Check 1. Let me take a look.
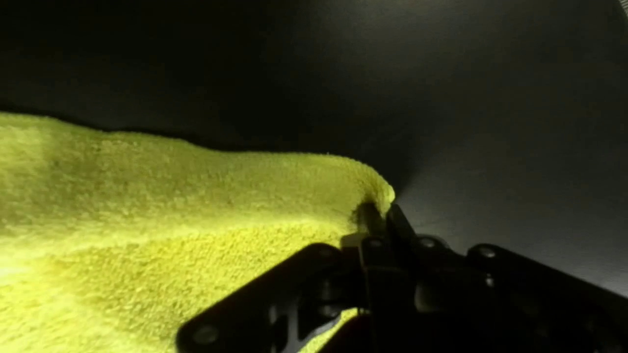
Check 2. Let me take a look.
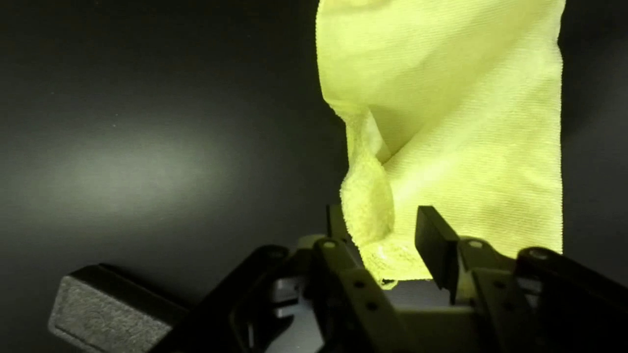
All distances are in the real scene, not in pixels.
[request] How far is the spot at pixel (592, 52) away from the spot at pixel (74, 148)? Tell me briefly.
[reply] Straight line: 15.5 in.
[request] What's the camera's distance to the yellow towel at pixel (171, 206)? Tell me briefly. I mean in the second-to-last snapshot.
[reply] 5.8 in.
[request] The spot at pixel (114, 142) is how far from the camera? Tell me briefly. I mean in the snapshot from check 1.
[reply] Looks like 5.8 in.
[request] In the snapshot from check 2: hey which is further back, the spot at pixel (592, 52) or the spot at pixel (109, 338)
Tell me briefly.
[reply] I think the spot at pixel (109, 338).
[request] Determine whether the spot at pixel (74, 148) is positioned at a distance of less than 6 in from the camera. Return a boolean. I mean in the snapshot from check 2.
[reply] false
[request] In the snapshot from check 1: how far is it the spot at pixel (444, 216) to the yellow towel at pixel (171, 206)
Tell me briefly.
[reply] Estimated: 5.0 in.
